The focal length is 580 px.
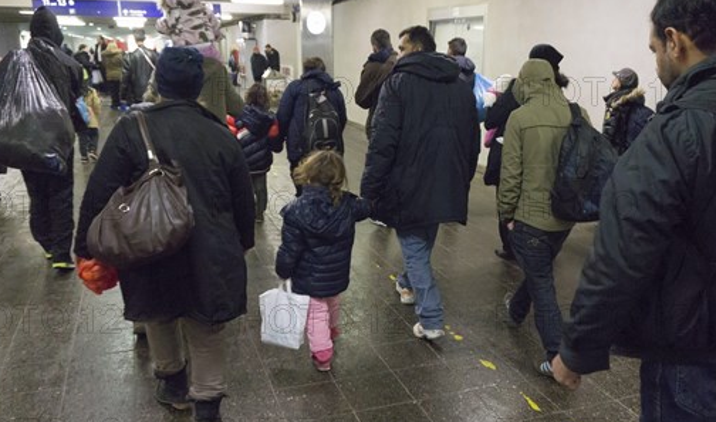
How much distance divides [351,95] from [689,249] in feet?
40.4

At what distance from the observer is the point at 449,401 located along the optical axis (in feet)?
9.07

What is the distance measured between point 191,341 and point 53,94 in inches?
91.9

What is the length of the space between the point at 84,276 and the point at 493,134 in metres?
3.31

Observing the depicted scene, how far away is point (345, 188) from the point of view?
3.19m

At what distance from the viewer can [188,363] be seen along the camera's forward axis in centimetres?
304

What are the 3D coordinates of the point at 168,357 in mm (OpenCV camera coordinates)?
(-827, 638, 2520)

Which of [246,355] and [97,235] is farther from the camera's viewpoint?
[246,355]

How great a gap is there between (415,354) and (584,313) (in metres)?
1.86

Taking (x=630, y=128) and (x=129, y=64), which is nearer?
(x=630, y=128)

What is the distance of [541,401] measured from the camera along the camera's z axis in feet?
9.10

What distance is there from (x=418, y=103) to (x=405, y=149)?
25 centimetres

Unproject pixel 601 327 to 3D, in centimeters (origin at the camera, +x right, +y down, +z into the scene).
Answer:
(59, 28, 141)

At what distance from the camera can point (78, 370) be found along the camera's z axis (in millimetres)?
2933

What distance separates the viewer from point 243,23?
20522 mm

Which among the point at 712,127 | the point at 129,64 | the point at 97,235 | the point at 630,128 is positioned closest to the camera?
the point at 712,127

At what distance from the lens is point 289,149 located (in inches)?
176

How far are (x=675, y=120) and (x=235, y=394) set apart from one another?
2221 mm

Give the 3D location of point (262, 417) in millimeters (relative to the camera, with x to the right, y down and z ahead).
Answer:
(-430, 922, 2591)

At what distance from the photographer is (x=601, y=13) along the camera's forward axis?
6.34 m

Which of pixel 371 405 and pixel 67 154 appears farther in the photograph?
pixel 67 154

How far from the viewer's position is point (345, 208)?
2.82 metres

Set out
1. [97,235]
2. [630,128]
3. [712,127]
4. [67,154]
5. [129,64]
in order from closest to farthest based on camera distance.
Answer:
[712,127]
[97,235]
[67,154]
[630,128]
[129,64]
